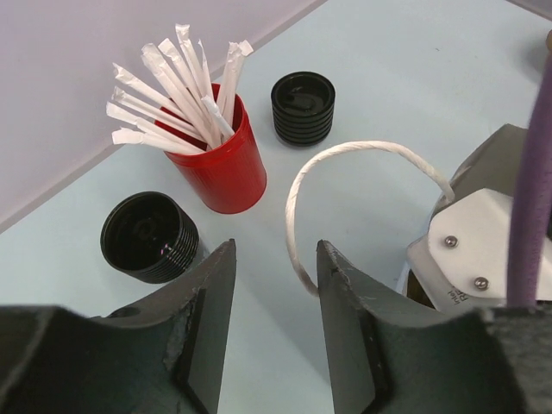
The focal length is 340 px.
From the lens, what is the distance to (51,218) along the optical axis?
526 millimetres

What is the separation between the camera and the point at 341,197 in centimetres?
48.1

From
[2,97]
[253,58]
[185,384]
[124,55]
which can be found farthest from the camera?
[253,58]

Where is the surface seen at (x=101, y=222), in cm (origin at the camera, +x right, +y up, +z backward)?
(-27.1, -2.0, -51.2)

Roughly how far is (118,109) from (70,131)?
10.61 inches

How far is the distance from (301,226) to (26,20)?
16.54 inches

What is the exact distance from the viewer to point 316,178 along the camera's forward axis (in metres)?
0.50

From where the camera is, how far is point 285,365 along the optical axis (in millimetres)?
401

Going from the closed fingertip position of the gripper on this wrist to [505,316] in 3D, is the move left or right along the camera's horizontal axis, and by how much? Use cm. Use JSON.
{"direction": "right", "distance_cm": 2.5}

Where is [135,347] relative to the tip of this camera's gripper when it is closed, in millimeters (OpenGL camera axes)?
(-19, -2, 101)

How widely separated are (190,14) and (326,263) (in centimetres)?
54.4

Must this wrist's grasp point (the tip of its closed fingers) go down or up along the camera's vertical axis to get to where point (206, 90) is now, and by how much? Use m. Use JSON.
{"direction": "up", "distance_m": 0.156}

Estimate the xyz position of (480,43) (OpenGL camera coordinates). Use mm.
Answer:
(344, 283, -568)

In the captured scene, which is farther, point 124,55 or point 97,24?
point 124,55

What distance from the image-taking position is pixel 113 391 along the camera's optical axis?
0.05 m

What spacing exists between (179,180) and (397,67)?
407 millimetres

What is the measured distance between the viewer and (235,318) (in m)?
0.43

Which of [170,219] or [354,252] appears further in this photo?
[354,252]

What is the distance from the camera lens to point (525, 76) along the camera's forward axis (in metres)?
0.53

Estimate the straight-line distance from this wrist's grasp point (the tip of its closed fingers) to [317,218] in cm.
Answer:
32.8

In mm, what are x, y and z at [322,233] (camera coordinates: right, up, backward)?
(59, -32, -463)

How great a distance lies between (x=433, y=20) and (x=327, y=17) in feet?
0.63

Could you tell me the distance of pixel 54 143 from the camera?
520mm

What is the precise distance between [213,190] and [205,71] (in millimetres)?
141

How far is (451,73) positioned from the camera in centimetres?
54.8

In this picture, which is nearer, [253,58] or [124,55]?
[124,55]

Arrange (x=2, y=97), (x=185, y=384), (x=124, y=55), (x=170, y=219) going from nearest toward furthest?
(x=185, y=384) → (x=170, y=219) → (x=2, y=97) → (x=124, y=55)
